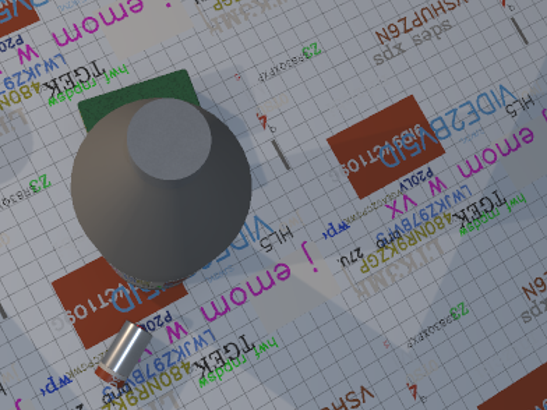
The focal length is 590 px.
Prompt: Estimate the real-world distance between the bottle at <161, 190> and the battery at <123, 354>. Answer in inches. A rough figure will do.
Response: 11 inches

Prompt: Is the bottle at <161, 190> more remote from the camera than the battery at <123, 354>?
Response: No

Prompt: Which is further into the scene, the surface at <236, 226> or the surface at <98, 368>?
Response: The surface at <98, 368>

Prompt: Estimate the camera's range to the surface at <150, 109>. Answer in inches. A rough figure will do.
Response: 8 inches

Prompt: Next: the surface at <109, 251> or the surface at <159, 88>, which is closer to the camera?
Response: The surface at <109, 251>

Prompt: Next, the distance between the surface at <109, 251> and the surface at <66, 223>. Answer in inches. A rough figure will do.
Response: 10 inches

